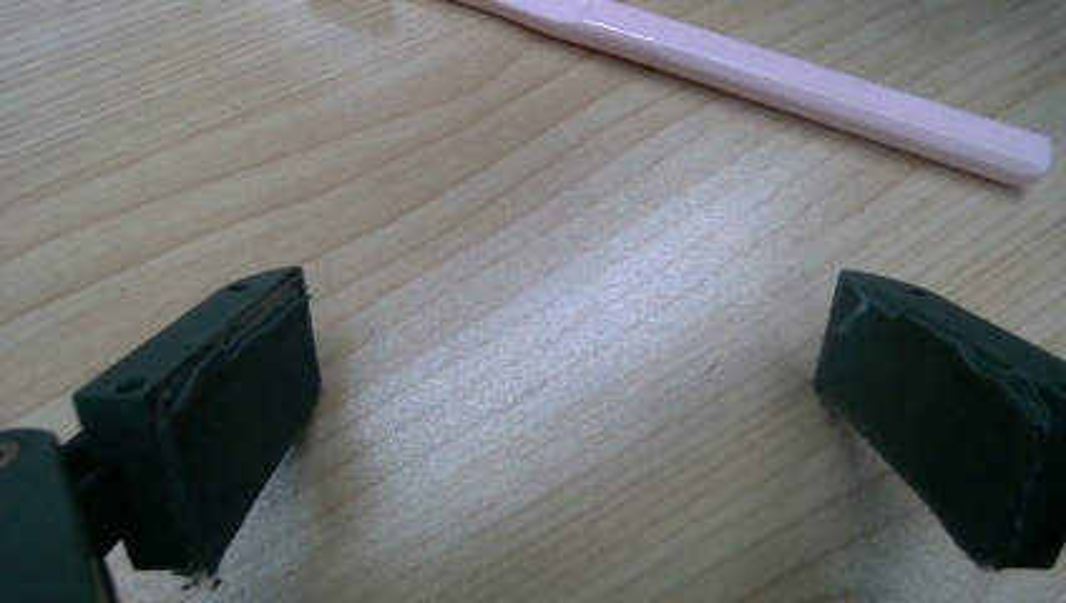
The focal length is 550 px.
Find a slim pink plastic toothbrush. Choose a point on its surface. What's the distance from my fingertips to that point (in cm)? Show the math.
Where the fingertips would meet: pixel (581, 311), depth ≈ 11.2 cm
Slim pink plastic toothbrush: pixel (986, 146), depth ≈ 11.6 cm
Ahead = object depth - fingertip depth = 11.6 - 11.2 = 0.4 cm
Right of the fingertips ≈ 8.7 cm
Down from the fingertips ≈ -3.5 cm
Total distance = √(ahead² + right² + down²) = √(0.4² + 8.7² + (-3.5)²) = 9.4 cm
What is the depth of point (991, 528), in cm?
6.1
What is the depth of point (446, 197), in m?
0.114
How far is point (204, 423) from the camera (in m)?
0.062
